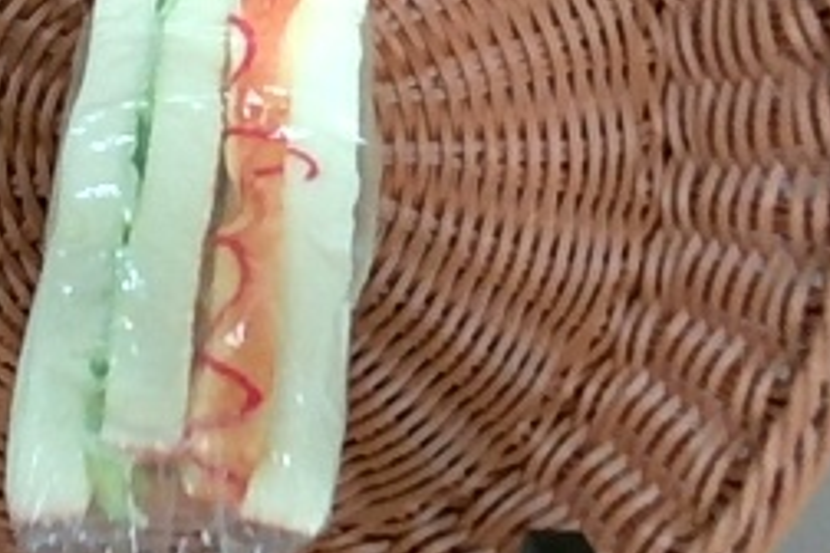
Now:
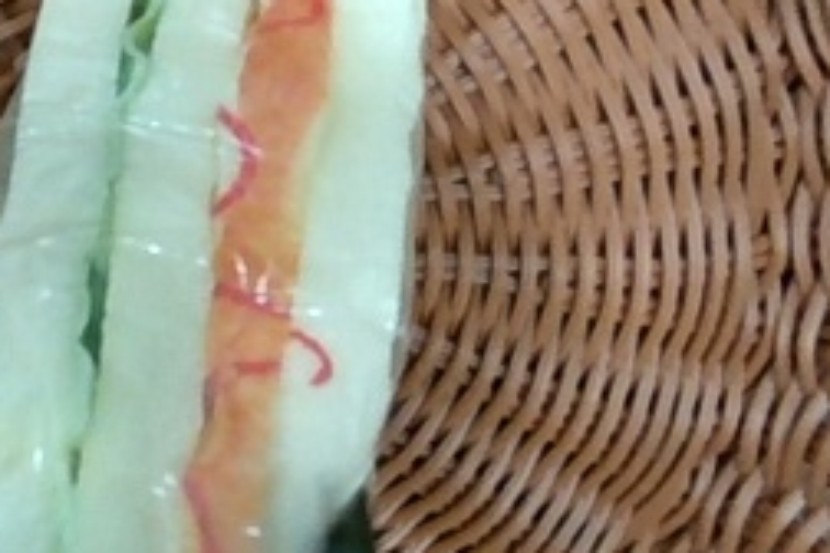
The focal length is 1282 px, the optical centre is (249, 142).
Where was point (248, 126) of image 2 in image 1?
[248, 22]
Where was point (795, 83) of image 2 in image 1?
[659, 5]
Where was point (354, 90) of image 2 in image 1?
out of view
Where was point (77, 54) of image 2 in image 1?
out of view
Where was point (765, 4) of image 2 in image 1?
out of view
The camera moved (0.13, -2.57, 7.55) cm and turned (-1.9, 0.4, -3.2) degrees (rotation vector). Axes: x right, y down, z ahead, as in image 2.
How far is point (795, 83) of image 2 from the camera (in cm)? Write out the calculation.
Match in image 1: (659, 5)
Lens distortion: small
With the camera's turn undone = (659, 5) rotated by (1.9, -0.4, 3.2) degrees = (659, -15)
Shift in x = 659 - 795 = -136 px
Pixels from centre = 659 - 249 = 410 px
Depth = (focal length * move right - pixels from centre * move ahead) / shift = (1282 * 0.13 - 410 * 7.55) / (-136) = (166.66 - 3095.5) / (-136) = -2928.84 / (-136) = 21.5 cm
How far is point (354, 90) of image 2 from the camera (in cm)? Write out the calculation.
Match in image 1: out of view, so can't triangulate
Estimated depth: about 15.3 cm
